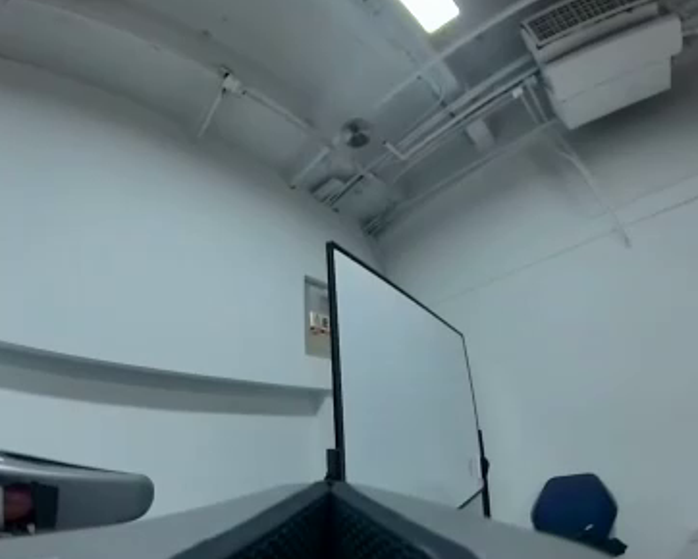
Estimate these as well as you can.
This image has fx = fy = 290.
Q: Would you say the spot at pixel (384, 376) is behind the spot at pixel (419, 184), depth-wise, from the camera's view? Reply YES or NO.
A: NO
Q: So how far away from us is the white rectangular whiteboard at pixel (400, 392) in this picture, in feet?
A: 2.8 ft
Q: Estimate the distance between the camera and the spot at pixel (463, 415). Report lengths in feet.
A: 4.1 ft
Q: what's the real distance the white rectangular whiteboard at pixel (400, 392) to the spot at pixel (513, 421)
Report lengths in feet.
A: 4.1 ft
Q: How much is the distance from the spot at pixel (384, 376) to the spot at pixel (419, 184), in feet?
A: 7.5 ft
Q: how far away is the spot at pixel (162, 505) from the camera in this shot
Report lengths in feet.
A: 2.8 ft
